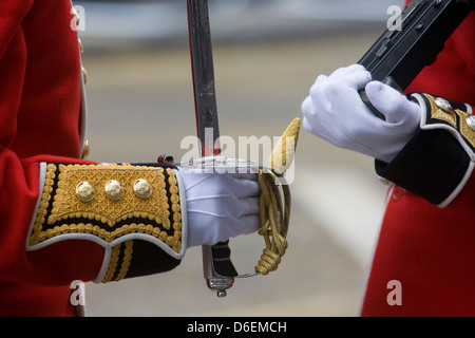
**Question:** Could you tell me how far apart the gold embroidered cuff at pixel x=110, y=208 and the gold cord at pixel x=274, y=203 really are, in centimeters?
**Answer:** 19.5

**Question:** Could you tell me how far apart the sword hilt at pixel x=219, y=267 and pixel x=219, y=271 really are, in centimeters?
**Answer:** 0.5

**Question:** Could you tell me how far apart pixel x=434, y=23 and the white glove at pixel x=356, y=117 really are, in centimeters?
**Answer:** 15.3

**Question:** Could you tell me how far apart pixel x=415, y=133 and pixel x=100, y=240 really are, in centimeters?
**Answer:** 36.6

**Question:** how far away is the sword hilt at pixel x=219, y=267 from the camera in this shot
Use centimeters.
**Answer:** 121.8

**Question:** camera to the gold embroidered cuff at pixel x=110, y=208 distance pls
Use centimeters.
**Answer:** 113.9

